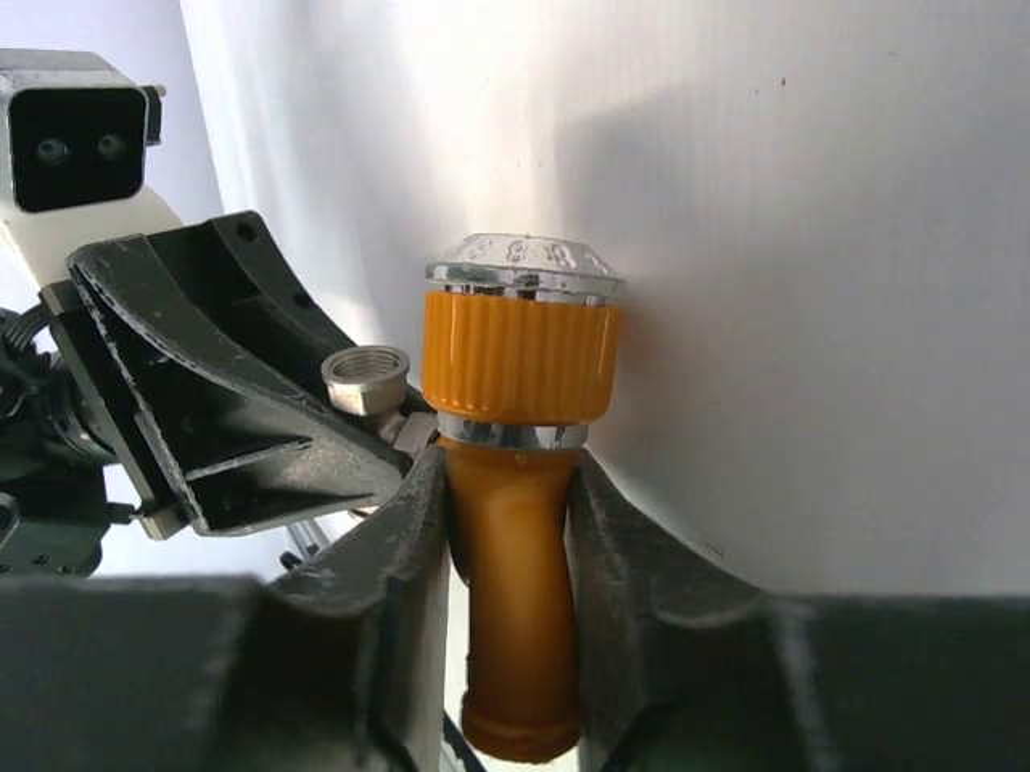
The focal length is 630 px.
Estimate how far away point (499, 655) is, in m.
0.106
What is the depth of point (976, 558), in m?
0.082
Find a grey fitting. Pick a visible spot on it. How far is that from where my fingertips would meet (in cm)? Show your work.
Where the fingertips would meet: pixel (512, 457), depth ≈ 14.9 cm
Grey fitting: pixel (366, 377), depth ≈ 18.8 cm
Forward = object depth − fingertip depth = 18.8 − 14.9 = 3.9 cm
Right of the fingertips ≈ -4.4 cm
Down from the fingertips ≈ -1.9 cm
Total distance = √(forward² + right² + down²) = √(3.9² + (-4.4)² + (-1.9)²) = 6.2 cm
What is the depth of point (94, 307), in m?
0.187
